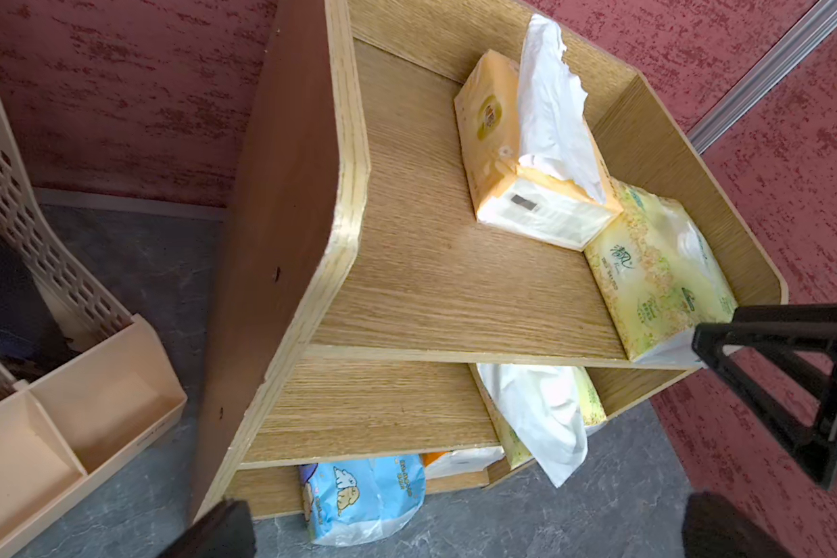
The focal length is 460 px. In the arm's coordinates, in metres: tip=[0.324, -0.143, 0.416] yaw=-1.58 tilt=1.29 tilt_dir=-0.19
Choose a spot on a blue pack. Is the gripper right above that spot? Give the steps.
Blue pack: at (364, 498)
Going straight down, the gripper lands: below the image
Gap right in the image ≈ 0.090 m
Gap up in the image ≈ 0.116 m
Image right, in the arm's axes = (cos(yaw), sin(yaw)) = (cos(-1.58), sin(-1.58)) = (-0.009, -1.000)
Image up, in the arm's axes = (-sin(yaw), cos(yaw)) = (1.000, -0.009)
Move = gap right × image right + gap up × image up = 0.090 × (-0.009, -1.000) + 0.116 × (1.000, -0.009) = (0.115, -0.091) m
Target = tip + move = (0.324, -0.143) + (0.115, -0.091) = (0.439, -0.234) m
Distance to move = √(0.115² + (-0.091)²) = 0.147 m
Lined up (within 0.02 m)? 0.147 ≥ 0.02, so no
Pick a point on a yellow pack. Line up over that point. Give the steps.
Yellow pack: at (526, 203)
Going straight down, the gripper lands: below the image
Gap right in the image ≈ 0.074 m
Gap up in the image ≈ 0.199 m
Image right, in the arm's axes = (cos(yaw), sin(yaw)) = (cos(-1.58), sin(-1.58)) = (-0.009, -1.000)
Image up, in the arm's axes = (-sin(yaw), cos(yaw)) = (1.000, -0.009)
Move = gap right × image right + gap up × image up = 0.074 × (-0.009, -1.000) + 0.199 × (1.000, -0.009) = (0.198, -0.076) m
Target = tip + move = (0.324, -0.143) + (0.198, -0.076) = (0.522, -0.219) m
Distance to move = √(0.198² + (-0.076)²) = 0.212 m
Lined up already (within 0.02 m)? 0.212 ≥ 0.02, so no
